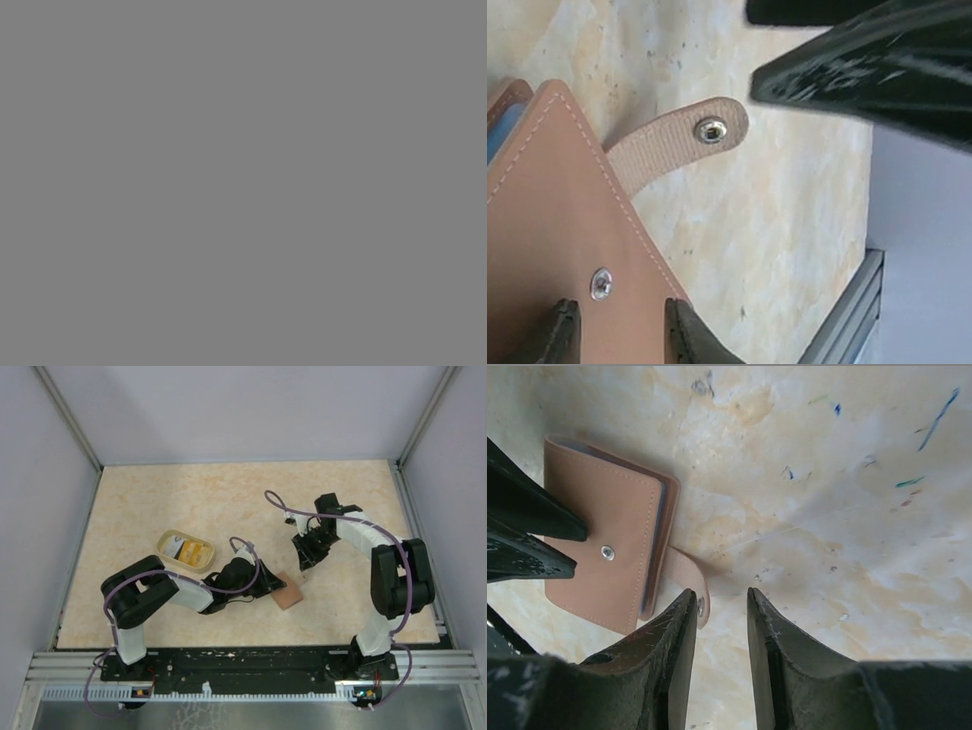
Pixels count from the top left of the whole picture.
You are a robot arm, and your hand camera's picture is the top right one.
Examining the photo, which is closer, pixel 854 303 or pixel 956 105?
pixel 956 105

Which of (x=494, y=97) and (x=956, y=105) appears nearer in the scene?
(x=494, y=97)

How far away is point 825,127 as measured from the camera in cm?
41.5

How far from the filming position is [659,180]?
0.729ft

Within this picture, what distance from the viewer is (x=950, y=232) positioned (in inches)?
24.59

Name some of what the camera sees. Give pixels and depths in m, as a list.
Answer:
- holder [535,236]: 0.131 m

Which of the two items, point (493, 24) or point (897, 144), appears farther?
point (897, 144)

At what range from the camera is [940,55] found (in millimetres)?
158

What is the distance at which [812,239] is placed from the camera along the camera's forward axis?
16.44 inches

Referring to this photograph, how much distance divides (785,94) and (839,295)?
363 mm

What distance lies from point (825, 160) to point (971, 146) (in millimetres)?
250

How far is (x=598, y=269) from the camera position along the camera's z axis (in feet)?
0.505

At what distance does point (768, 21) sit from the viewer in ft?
0.626

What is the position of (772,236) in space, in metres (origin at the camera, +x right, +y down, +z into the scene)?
(0.023, 0.031, 0.344)

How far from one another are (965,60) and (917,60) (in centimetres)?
1.1

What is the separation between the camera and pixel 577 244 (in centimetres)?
14.6

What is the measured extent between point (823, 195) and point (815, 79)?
27.1 cm

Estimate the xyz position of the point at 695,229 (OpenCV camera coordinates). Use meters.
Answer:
(-0.015, 0.020, 0.253)
